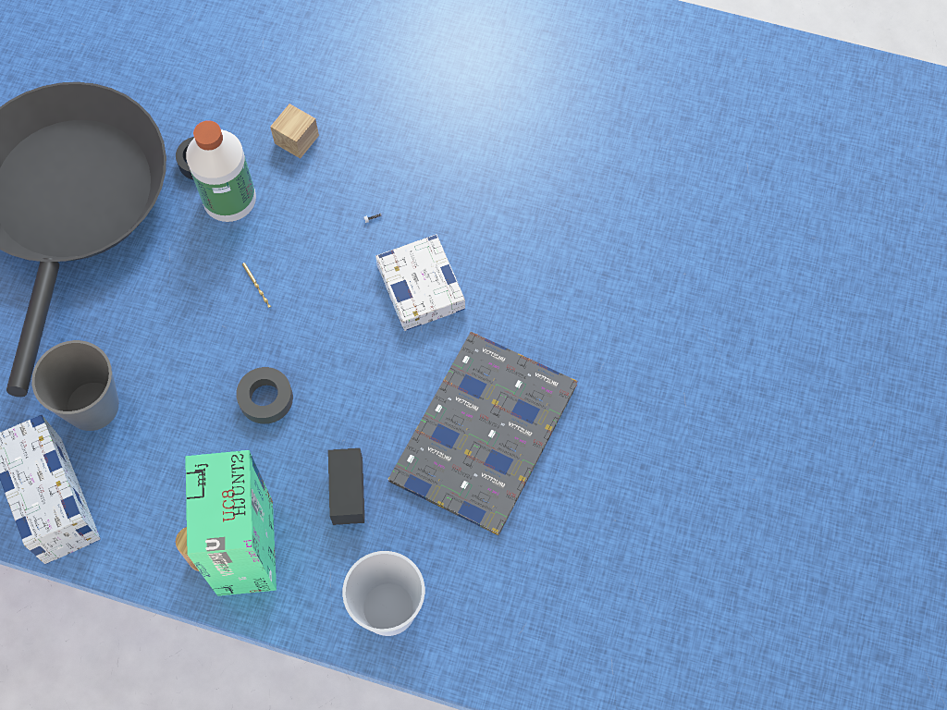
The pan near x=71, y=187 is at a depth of 1.69 m.
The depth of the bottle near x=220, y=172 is 1.58 m.
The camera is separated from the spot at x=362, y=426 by 1.57 m.
